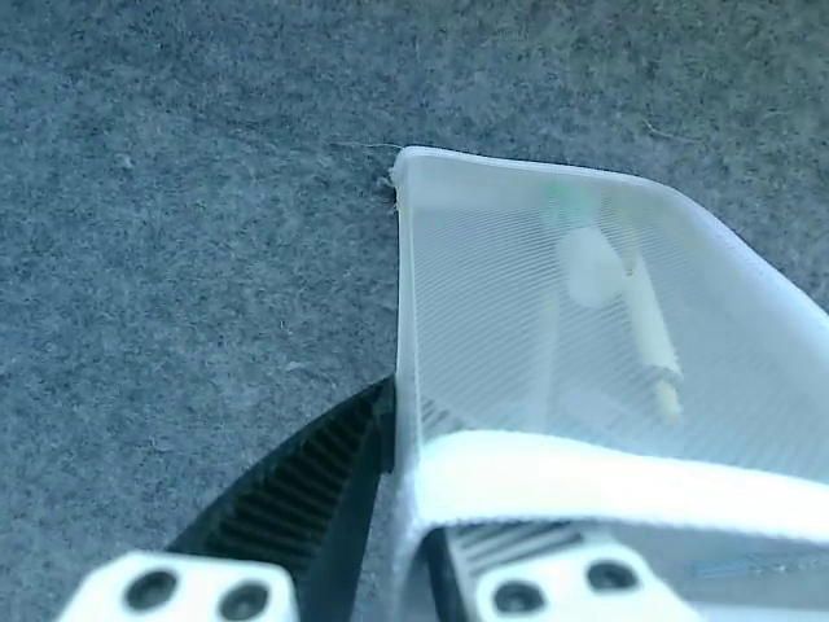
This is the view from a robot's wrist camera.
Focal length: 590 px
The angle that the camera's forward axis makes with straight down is 4 degrees.
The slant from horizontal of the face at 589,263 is 41 degrees.
